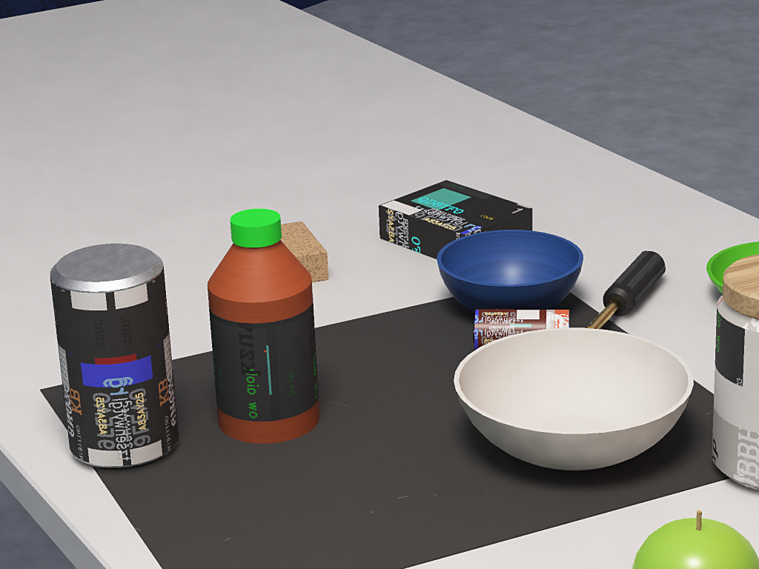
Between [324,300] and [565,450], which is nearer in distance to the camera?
[565,450]

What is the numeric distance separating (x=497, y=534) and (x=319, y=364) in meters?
0.25

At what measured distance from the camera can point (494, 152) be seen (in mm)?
1656

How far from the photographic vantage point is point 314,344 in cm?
119.8

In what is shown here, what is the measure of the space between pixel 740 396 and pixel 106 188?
683mm

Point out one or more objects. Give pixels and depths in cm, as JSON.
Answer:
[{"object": "screwdriver", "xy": [630, 287], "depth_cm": 133.7}, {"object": "box", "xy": [447, 216], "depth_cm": 145.2}]

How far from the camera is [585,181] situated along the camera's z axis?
158.7cm

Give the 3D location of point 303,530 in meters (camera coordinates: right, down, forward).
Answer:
(-0.042, 0.137, 1.099)

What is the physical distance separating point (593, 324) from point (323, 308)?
0.645 feet

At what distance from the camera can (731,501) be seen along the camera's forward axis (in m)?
1.11

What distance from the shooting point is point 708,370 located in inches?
49.81

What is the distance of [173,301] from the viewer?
1.40 m

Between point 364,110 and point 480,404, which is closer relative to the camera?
point 480,404

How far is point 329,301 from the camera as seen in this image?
4.554 feet

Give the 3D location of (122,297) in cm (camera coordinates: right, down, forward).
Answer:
(-14.7, 0.7, 112.4)

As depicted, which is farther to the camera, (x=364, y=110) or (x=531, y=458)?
(x=364, y=110)

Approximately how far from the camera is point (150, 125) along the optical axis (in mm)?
1756

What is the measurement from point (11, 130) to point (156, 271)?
0.66 metres
